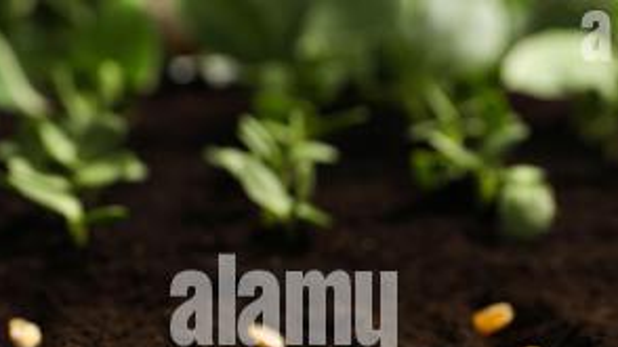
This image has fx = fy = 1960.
i need the depth for the green seedling at [68, 171]
In cm, please.
Answer:
60.4 cm
What's the 3D distance the surface at [385, 141] to the green seedling at [68, 171] in cm?
Answer:
12.2 cm
What's the depth of the green leaf at [558, 68] in this frame in cm?
Answer:
64.2 cm
How far is it from the green leaf at [558, 68] over to the surface at [255, 49] in cm?
Answer:
10.7 cm
Camera distance of the surface at [255, 49] in cm?
Answer:
68.0 cm
Which of the two, the surface at [19, 287] or the surface at [118, 89], is further from the camera?
Answer:
the surface at [118, 89]
How far is the surface at [19, 287] to the surface at [118, 89] in cm?
Answer:
13.2 cm
Could you estimate how far the surface at [385, 141] is from the camera in cm?
Answer:
66.9 cm
